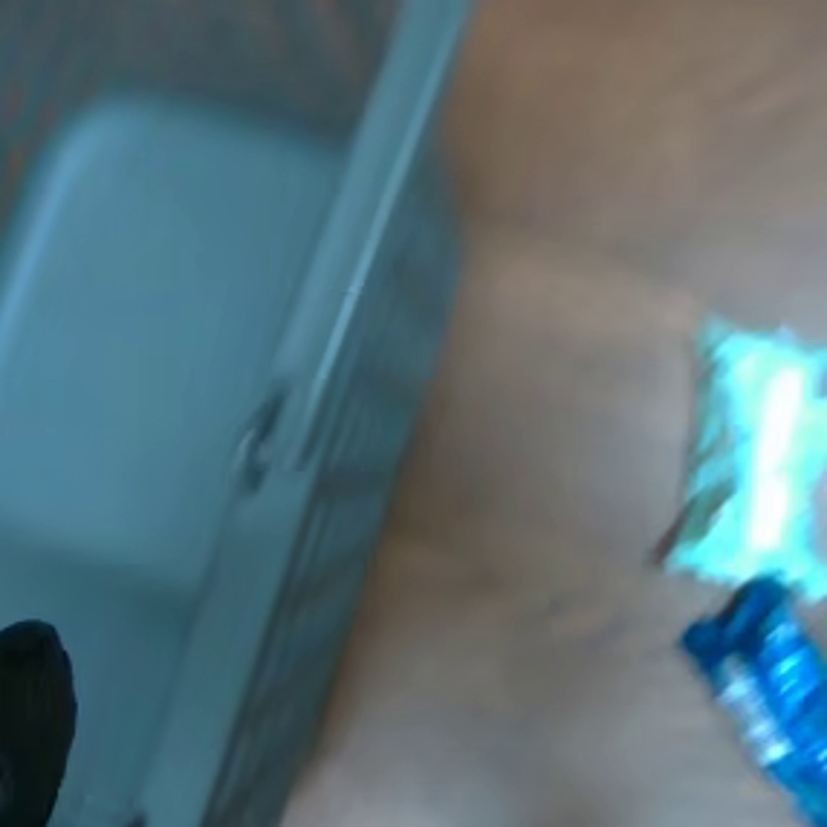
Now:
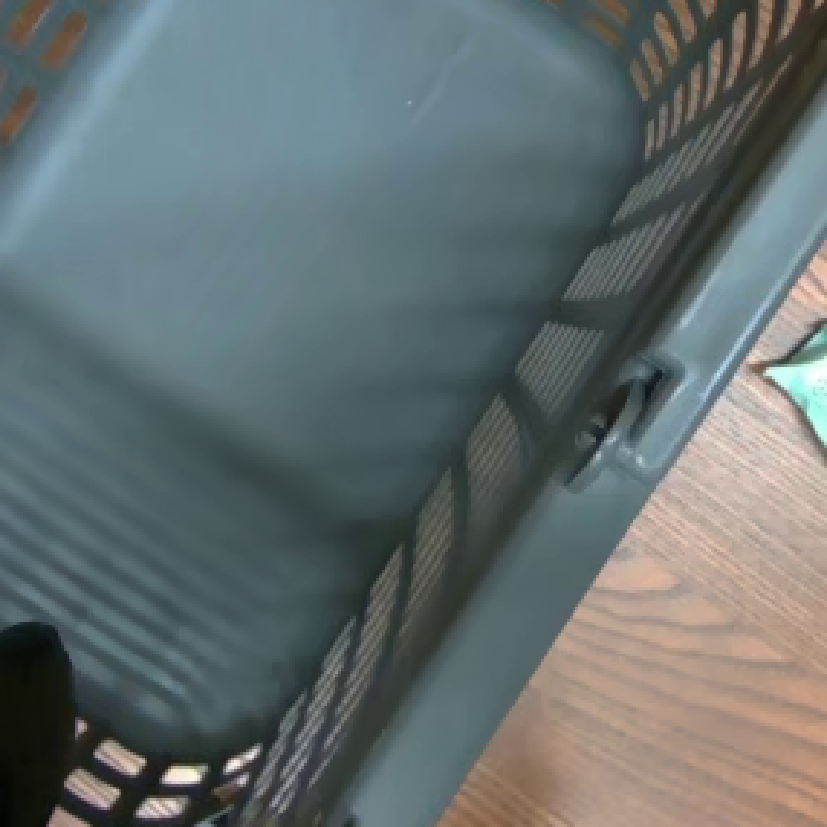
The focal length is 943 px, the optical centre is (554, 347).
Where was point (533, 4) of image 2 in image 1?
[337, 149]
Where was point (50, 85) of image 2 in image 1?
out of view
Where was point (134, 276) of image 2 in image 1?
[64, 475]
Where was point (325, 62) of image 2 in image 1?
[181, 248]
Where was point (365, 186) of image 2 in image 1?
[240, 341]
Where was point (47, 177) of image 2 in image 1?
out of view
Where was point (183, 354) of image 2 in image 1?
[120, 531]
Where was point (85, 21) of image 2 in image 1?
out of view
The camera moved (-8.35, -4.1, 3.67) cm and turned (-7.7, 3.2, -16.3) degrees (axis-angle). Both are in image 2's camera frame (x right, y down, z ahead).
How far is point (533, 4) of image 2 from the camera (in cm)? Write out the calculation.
Same point in image 1: (337, 149)
Lens distortion: small
Without the rotation = (337, 149) rotated by (7.7, -3.2, 16.3) degrees = (358, -55)
Parallax in x = 358 - 533 = -175 px
Pixels from centre = 358 - 554 = -196 px
Depth = (focal length * move right - pixels from centre * move ahead) / parallax = (943 * (-8.35) - (-196) * 3.67) / (-175) = (-7874.05 - (-719.32)) / (-175) = -7154.73 / (-175) = 40.9 cm
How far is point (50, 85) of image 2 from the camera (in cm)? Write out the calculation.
Same point in image 1: out of view, so can't triangulate
Estimated depth ~ 40.2 cm
